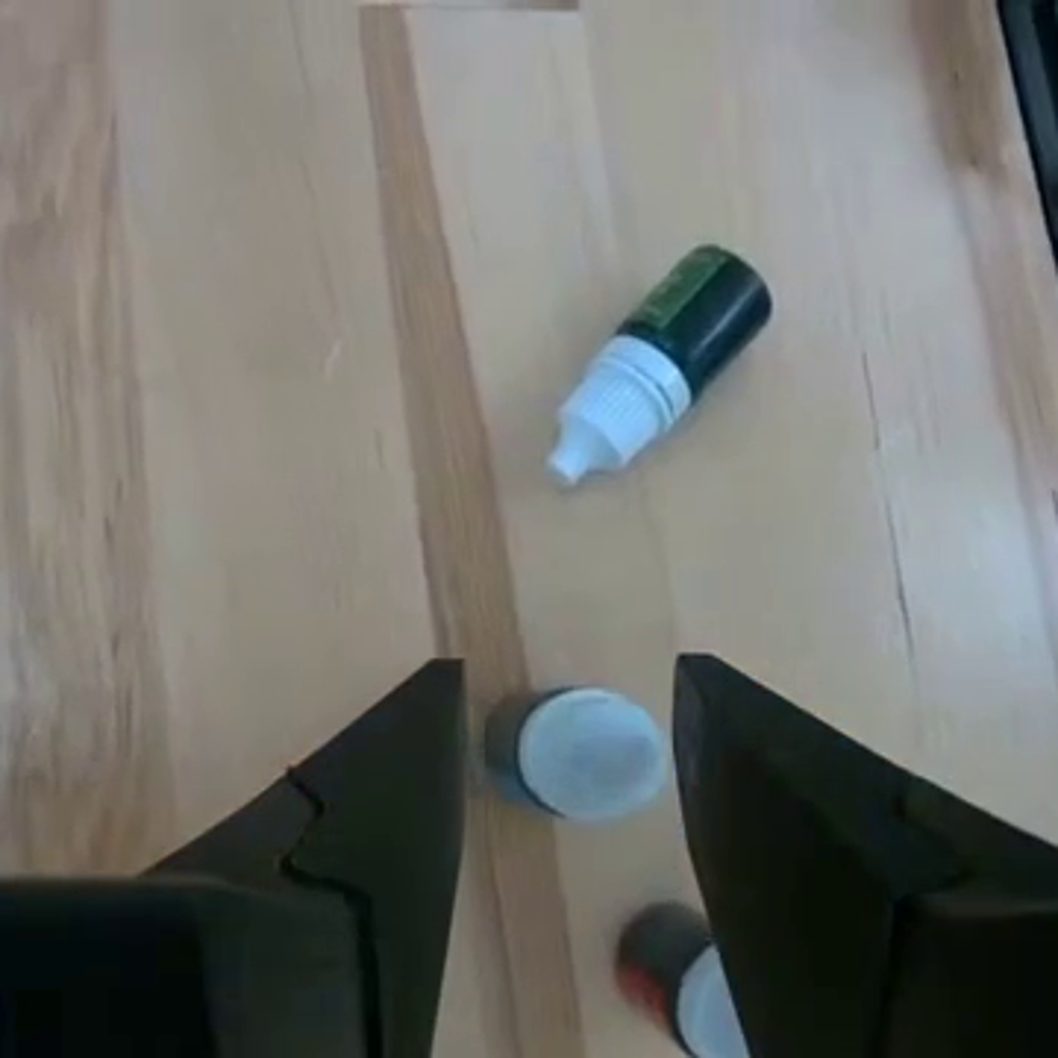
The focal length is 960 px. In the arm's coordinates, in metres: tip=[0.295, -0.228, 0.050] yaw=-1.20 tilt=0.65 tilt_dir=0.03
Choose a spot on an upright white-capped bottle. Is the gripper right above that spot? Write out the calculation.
Upright white-capped bottle: at (580, 753)
Where the gripper would land: (525, 717)
Offset right in the image ≈ 0.008 m
Offset up in the image ≈ -0.005 m
Image right, in the arm's axes = (cos(yaw), sin(yaw)) = (cos(-1.20), sin(-1.20)) = (0.362, -0.932)
Image up, in the arm's axes = (-sin(yaw), cos(yaw)) = (0.932, 0.362)
Move = offset right * image right + offset up * image up = 0.008 * (0.362, -0.932) + (-0.005) * (0.932, 0.362) = (-0.002, -0.009) m
Goal = tip + move = (0.295, -0.228) + (-0.002, -0.009) = (0.293, -0.237) m
Distance to move = sqrt((-0.002)^2 + (-0.009)^2) = 0.009 m
Lined up (within 0.02 m)? 0.009 < 0.02, so yes
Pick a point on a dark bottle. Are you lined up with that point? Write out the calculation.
Dark bottle: at (662, 333)
Where the gripper would land: (525, 717)
Offset right in the image ≈ 0.026 m
Offset up in the image ≈ 0.064 m
Image right, in the arm's axes = (cos(yaw), sin(yaw)) = (cos(-1.20), sin(-1.20)) = (0.362, -0.932)
Image up, in the arm's axes = (-sin(yaw), cos(yaw)) = (0.932, 0.362)
Move = offset right * image right + offset up * image up = 0.026 * (0.362, -0.932) + 0.064 * (0.932, 0.362) = (0.069, -0.001) m
Goal = tip + move = (0.295, -0.228) + (0.069, -0.001) = (0.364, -0.229) m
Distance to move = sqrt(0.069^2 + (-0.001)^2) = 0.069 m
Lined up (within 0.02 m)? 0.069 >= 0.02, so no
